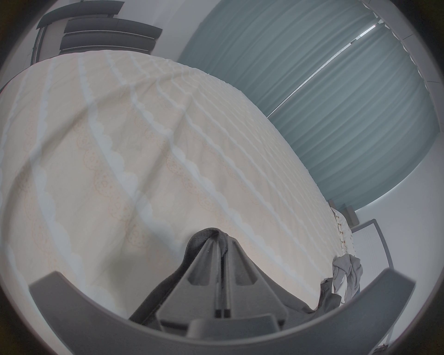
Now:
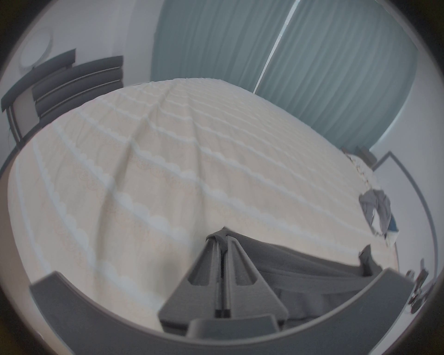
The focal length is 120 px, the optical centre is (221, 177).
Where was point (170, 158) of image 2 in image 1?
[121, 145]
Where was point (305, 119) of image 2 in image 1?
[305, 162]
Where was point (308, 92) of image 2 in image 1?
[318, 137]
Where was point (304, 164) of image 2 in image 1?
[294, 211]
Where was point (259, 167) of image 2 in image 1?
[241, 202]
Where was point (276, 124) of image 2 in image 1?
[279, 155]
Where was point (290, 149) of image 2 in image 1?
[284, 189]
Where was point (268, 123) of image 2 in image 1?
[270, 151]
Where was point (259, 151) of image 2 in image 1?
[250, 181]
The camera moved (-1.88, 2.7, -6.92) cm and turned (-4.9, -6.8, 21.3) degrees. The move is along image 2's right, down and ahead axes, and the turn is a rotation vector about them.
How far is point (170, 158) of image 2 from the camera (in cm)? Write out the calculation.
In image 1: (121, 145)
Lens distortion: too large to triangulate
Depth by eye ≈ 18.4 cm
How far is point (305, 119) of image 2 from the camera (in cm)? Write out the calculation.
In image 1: (305, 162)
Lens distortion: too large to triangulate
Depth by eye ≈ 112.0 cm
